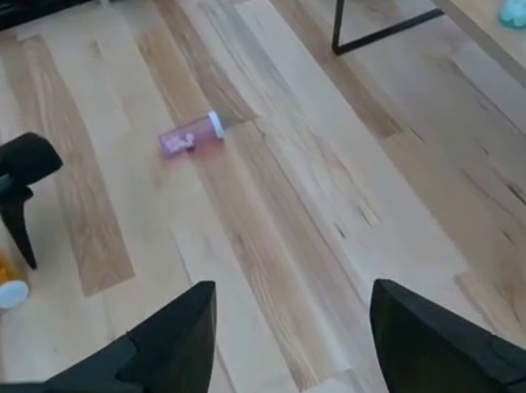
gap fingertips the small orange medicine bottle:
34.2 cm
